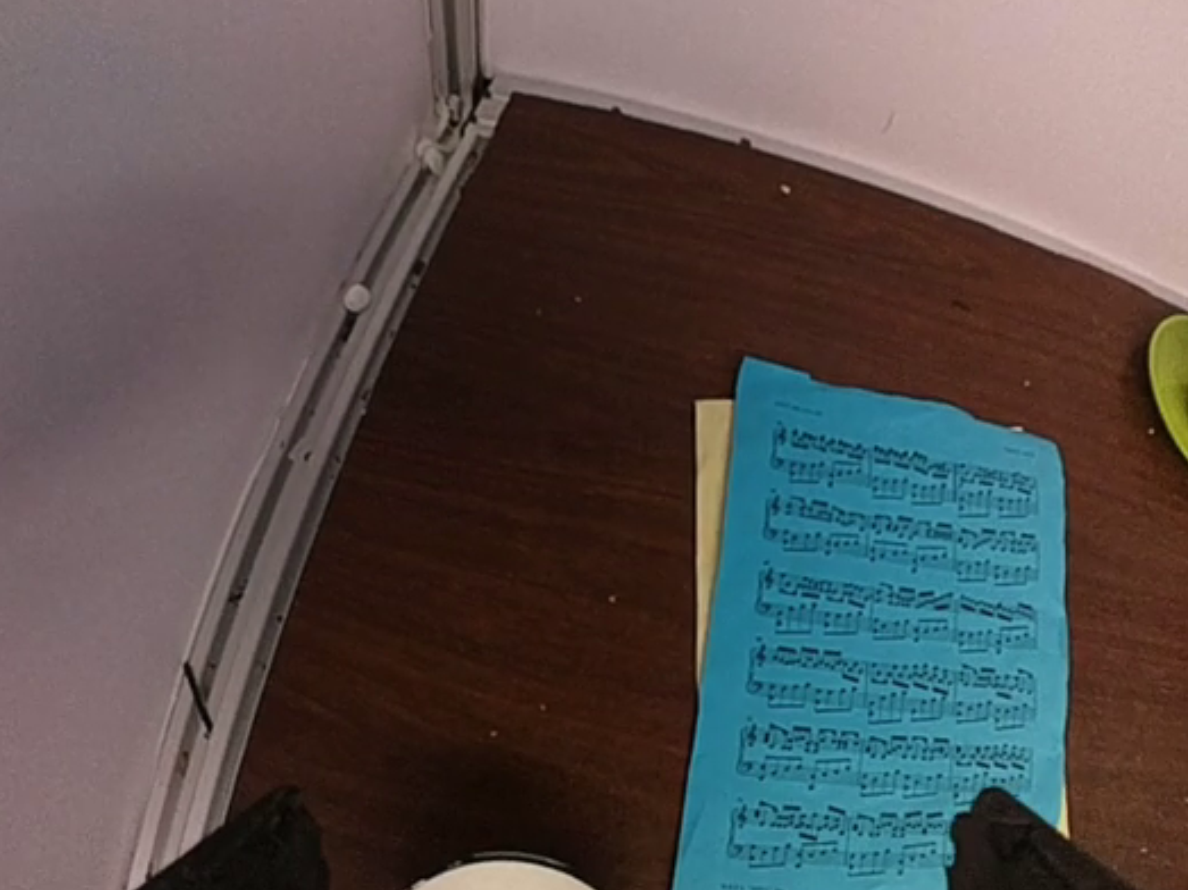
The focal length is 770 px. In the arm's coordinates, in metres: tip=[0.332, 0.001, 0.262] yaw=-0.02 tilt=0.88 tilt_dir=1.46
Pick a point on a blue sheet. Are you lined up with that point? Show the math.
Blue sheet: pixel (887, 673)
Spot straight below the gripper: (573, 808)
Gap right in the picture ≈ 0.157 m
Gap up in the picture ≈ 0.065 m
Picture right, in the arm's axes = (cos(yaw), sin(yaw)) = (cos(-0.02), sin(-0.02)) = (1.000, -0.020)
Picture up, in the arm's axes = (-sin(yaw), cos(yaw)) = (0.020, 1.000)
Move = gap right × picture right + gap up × picture up = 0.157 × (1.000, -0.020) + 0.065 × (0.020, 1.000) = (0.158, 0.062) m
New position = tip + move = (0.332, 0.001) + (0.158, 0.062) = (0.490, 0.063) m
Distance to move = √(0.158² + 0.062²) = 0.170 m
Lined up (within 0.02 m)? 0.170 ≥ 0.02, so no
